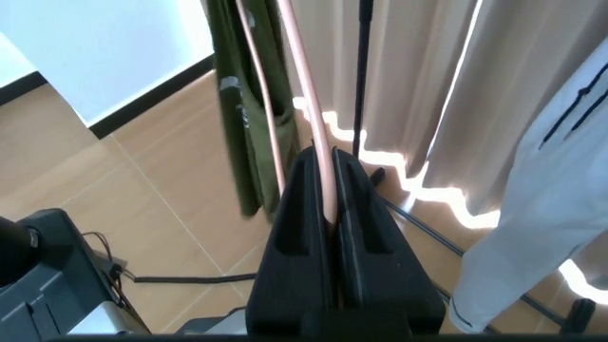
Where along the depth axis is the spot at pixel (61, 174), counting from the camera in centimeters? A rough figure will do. 151 centimetres
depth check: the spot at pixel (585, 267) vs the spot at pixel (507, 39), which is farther the spot at pixel (585, 267)
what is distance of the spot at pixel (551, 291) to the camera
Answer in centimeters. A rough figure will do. 92 centimetres
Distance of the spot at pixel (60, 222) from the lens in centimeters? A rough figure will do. 47 centimetres
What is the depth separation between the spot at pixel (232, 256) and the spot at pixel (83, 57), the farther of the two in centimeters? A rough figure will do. 31 centimetres
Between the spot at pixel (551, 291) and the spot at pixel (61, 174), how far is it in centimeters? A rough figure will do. 205 centimetres
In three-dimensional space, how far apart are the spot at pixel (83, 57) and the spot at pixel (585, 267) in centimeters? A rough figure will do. 213 centimetres
